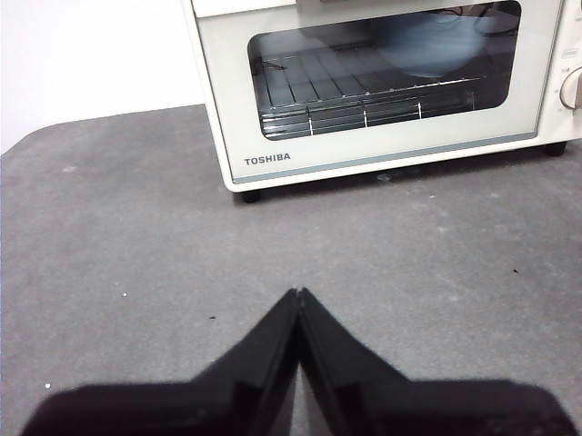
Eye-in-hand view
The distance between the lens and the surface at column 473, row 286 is 28.7 centimeters.
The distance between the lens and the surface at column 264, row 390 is 7.5 centimeters.
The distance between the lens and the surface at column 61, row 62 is 66.9 centimeters.
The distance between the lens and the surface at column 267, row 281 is 31.5 centimeters.
